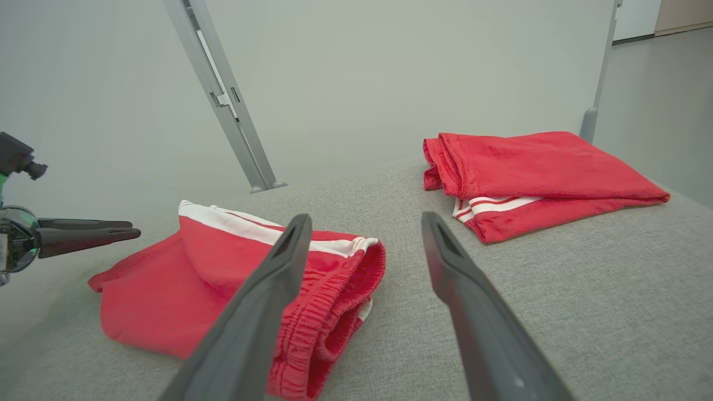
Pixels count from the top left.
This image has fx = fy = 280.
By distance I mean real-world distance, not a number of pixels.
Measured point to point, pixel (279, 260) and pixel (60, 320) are 14 inches apart.
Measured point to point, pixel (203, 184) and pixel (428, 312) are 29 inches apart.
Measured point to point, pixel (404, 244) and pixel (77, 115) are 33 inches apart.
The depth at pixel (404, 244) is 11 inches.
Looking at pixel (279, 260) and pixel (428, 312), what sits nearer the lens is pixel (279, 260).
